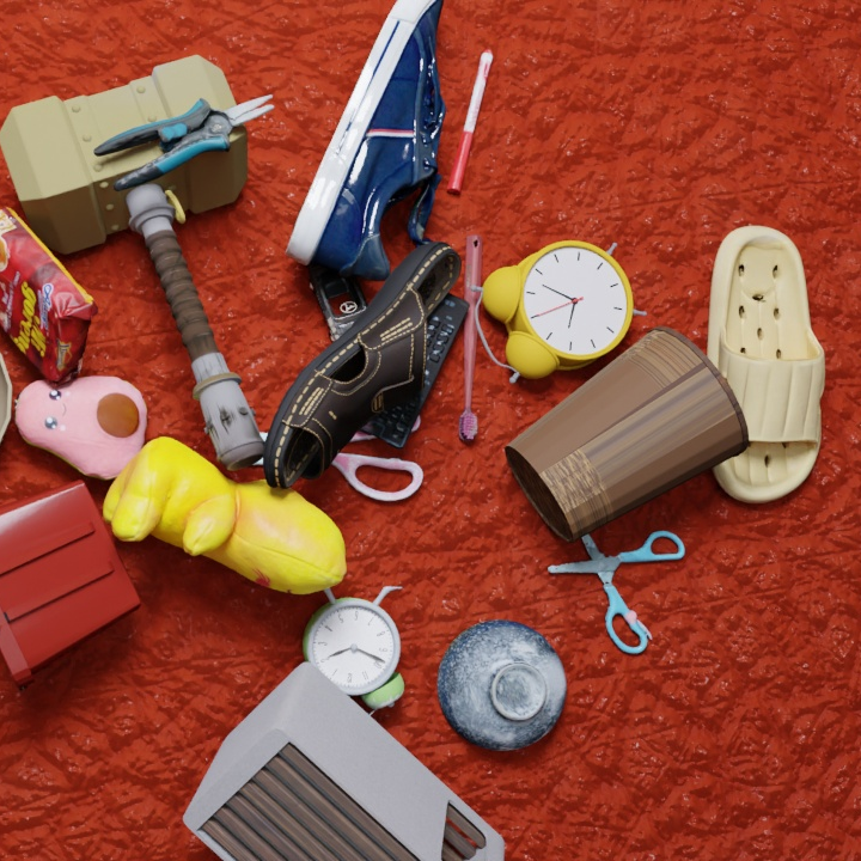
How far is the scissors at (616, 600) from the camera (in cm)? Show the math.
Opposite edges: (557, 564), (639, 654)
Actual size across the line of sight ≈ 11.1 cm
Size in pixels = √((639 - 557)² + (654 - 564)²) = 122 px
Focal length ≈ 1100 px
Distance = focal length × actual size / size in pixels = 1100 × 11.1 / 122 = 100.1 cm
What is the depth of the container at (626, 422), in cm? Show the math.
Opposite edges: (526, 496), (722, 375)
Actual size across the line of sight ≈ 19.9 cm
Size in pixels = √((722 - 526)² + (496 - 375)²) = 230 px
Distance = focal length × actual size / size in pixels = 1100 × 19.9 / 230 = 95.2 cm
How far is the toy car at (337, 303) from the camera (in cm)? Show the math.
Opposite edges: (309, 265), (337, 339)
Actual size across the line of sight ≈ 7.0 cm
Size in pixels = √((337 - 309)² + (339 - 265)²) = 79 px
Distance = focal length × actual size / size in pixels = 1100 × 7.0 / 79 = 97.5 cm
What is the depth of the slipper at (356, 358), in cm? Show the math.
Opposite edges: (460, 263), (264, 479)
Actual size across the line of sight ≈ 23.8 cm
Size in pixels = √((460 - 264)² + (479 - 263)²) = 292 px
Distance = focal length × actual size / size in pixels = 1100 × 23.8 / 292 = 89.7 cm
